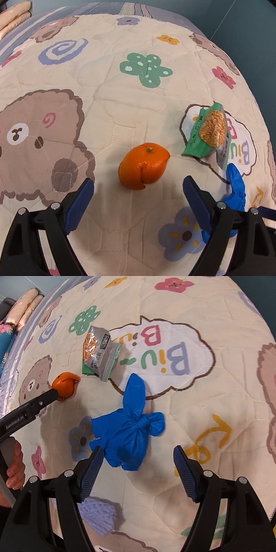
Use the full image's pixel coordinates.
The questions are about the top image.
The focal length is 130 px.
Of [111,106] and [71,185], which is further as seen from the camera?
[111,106]

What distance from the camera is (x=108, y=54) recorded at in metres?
0.214

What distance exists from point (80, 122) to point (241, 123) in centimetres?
30.6

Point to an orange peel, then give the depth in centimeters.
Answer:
[144,166], 12.7 centimeters

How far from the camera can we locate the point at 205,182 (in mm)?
163

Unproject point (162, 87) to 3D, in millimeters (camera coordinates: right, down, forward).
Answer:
(40, -85, 204)

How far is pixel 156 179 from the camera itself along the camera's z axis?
0.432 feet

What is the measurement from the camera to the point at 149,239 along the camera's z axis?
0.399ft

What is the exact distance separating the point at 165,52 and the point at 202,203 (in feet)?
0.966

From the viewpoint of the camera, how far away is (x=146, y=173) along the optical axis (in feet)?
0.415

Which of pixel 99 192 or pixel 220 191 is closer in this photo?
pixel 99 192

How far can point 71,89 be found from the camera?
6.88 inches

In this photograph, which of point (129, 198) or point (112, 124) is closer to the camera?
point (129, 198)

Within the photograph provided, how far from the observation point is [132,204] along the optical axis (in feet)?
0.451

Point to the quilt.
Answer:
(106,110)

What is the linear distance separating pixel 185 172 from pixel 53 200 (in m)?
0.174

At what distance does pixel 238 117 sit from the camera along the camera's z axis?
224 mm

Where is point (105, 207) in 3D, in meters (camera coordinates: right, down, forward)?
(-0.037, 0.079, 0.130)

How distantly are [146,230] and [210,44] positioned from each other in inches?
22.44
